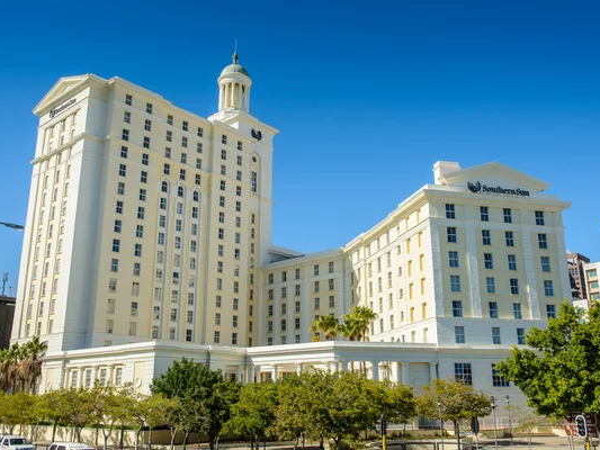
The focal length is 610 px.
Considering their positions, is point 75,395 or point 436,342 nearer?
point 75,395

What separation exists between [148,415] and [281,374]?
24837 millimetres

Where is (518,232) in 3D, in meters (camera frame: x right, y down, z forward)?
(25.46, 0.85, 71.05)

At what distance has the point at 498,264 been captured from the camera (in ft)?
227

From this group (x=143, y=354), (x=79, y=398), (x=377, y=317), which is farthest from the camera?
(x=377, y=317)

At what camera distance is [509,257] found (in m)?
69.9

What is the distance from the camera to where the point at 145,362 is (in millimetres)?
61585

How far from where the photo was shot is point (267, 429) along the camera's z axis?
143 feet

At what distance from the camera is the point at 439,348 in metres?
63.7

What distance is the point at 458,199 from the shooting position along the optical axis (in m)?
70.0

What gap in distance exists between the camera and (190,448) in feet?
175

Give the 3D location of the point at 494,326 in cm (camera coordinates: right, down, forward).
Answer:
(2131, 1115, 6666)

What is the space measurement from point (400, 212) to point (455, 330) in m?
16.5

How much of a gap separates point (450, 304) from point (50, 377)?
49.0 m

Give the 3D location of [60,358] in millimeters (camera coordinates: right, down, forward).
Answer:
(-29129, 16210, 73805)

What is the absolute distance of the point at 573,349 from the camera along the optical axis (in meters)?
40.7

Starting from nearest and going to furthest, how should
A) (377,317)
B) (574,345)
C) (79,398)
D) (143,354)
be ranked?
(574,345) → (79,398) → (143,354) → (377,317)

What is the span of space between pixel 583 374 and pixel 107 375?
48747mm

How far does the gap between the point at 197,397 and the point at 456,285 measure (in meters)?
32.7

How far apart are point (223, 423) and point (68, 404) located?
12938 mm

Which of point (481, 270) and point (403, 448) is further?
point (481, 270)

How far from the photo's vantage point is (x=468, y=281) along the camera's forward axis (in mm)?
67774
